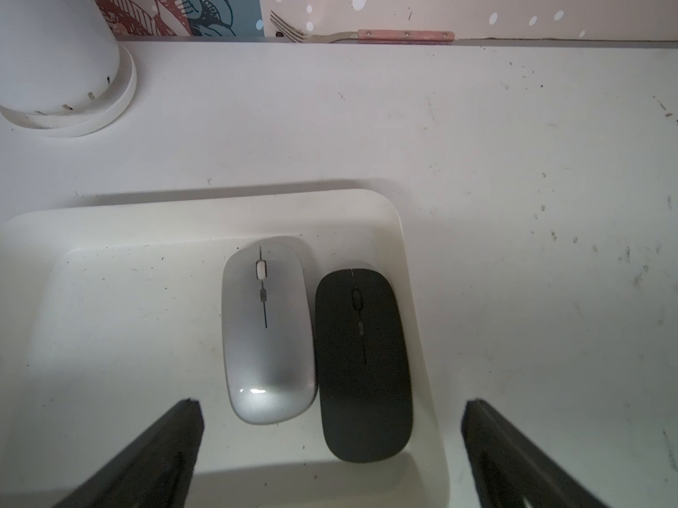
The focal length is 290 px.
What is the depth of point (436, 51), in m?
0.320
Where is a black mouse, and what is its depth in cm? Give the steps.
Position in the image: (361, 365)
Edges: (317, 370), (407, 360)
Apparent size = √((407 - 317)² + (370 - 360)²) = 91 px
Physical size ≈ 5.7 cm
Distance = focal length · physical size / apparent size = 290 · 5.7 / 91 = 18.2 cm
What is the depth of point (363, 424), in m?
0.170
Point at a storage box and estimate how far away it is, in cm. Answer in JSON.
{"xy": [195, 208], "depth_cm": 20.3}
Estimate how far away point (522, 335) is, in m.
0.212
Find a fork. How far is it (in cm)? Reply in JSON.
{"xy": [361, 35], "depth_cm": 34.6}
